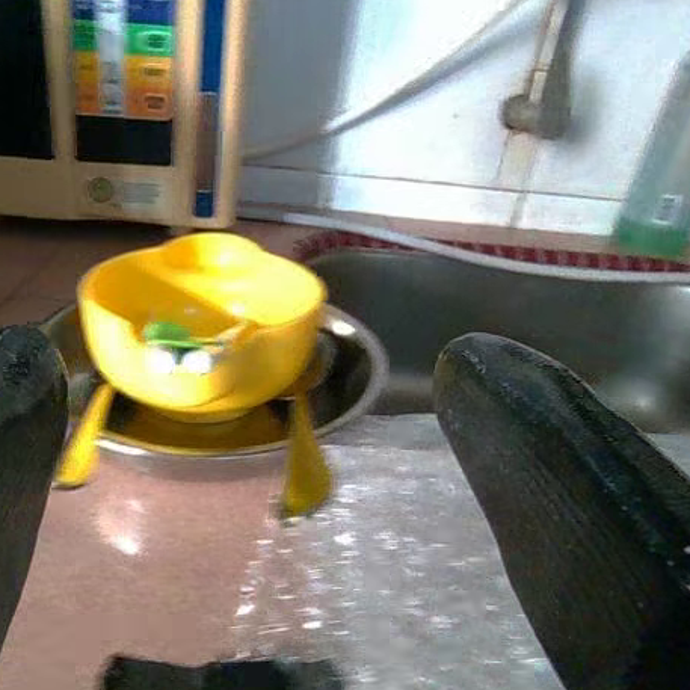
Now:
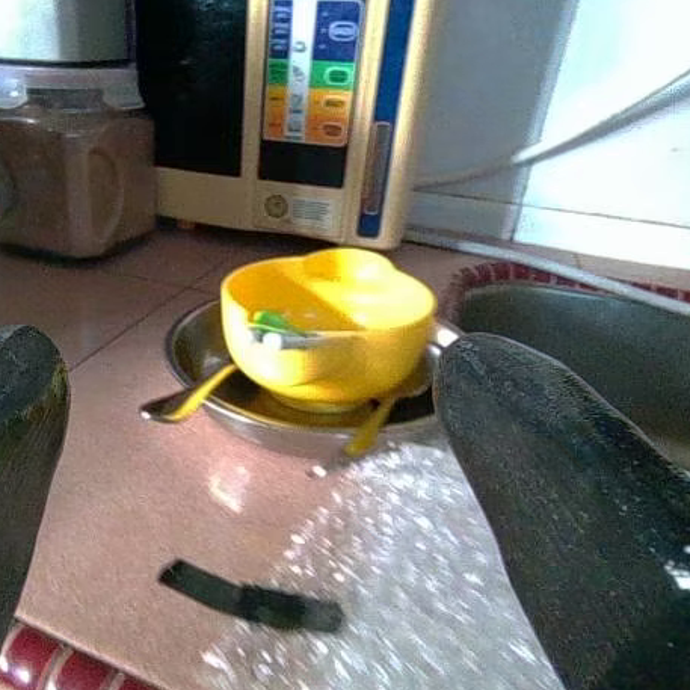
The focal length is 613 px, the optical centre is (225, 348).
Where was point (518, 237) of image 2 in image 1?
[334, 205]
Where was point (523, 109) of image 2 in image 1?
[327, 78]
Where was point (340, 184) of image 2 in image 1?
[169, 162]
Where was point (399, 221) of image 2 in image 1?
[233, 197]
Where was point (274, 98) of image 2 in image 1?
[83, 67]
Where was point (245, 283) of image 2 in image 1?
[106, 286]
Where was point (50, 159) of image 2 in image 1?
out of view
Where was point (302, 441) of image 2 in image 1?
[218, 467]
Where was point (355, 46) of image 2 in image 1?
[171, 6]
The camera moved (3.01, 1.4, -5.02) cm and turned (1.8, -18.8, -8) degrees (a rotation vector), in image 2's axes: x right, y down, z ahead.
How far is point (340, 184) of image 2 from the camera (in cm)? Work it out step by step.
Match in image 1: (169, 162)
Lens distortion: small
Corrected for the turn = (169, 162) rotated by (-1.8, 18.8, 8) degrees = (398, 186)
Shift in x = 398 - 340 = 58 px
Pixels from centre = 398 - 225 = 173 px
Depth = (focal length * move right - pixels from centre * move ahead) / shift = (613 * 3.01 - 173 * (-5.02)) / 58 = (1845.13 - (-868.46)) / 58 = 2713.59 / 58 = 46.8 cm
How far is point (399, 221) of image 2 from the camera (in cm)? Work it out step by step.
Match in image 1: (233, 197)
Lens distortion: small
Corrected for the turn = (233, 197) rotated by (-1.8, 18.8, 8) degrees = (463, 225)
Shift in x = 463 - 399 = 64 px
Pixels from centre = 463 - 225 = 238 px
Depth = (focal length * move right - pixels from centre * move ahead) / shift = (613 * 3.01 - 238 * (-5.02)) / 64 = (1845.13 - (-1194.76)) / 64 = 3039.89 / 64 = 47.5 cm
